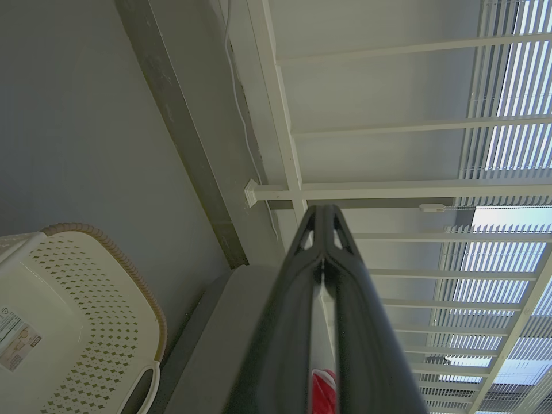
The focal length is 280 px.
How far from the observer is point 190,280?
2.564ft

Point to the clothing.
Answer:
(322, 391)

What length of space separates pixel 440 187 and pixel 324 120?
1.480ft

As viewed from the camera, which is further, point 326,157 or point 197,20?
point 326,157

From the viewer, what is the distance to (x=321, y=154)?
1.057 meters

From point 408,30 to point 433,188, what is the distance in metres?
0.464

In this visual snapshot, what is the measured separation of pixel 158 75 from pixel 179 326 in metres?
0.588

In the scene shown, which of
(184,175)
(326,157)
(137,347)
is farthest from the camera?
(326,157)

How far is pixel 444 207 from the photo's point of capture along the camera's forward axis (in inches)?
38.72

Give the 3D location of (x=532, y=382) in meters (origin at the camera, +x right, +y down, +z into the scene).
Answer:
(1.506, 1.049, 1.444)

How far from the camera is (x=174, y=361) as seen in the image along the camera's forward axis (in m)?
0.620

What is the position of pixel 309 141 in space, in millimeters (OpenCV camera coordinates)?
(126, -247, 1031)

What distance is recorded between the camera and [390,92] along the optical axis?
0.857 metres

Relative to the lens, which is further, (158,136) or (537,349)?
(537,349)

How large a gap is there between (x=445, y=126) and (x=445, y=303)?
2.607 ft

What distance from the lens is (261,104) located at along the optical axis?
0.985m

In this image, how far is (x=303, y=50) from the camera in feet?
2.791

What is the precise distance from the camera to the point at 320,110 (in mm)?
953
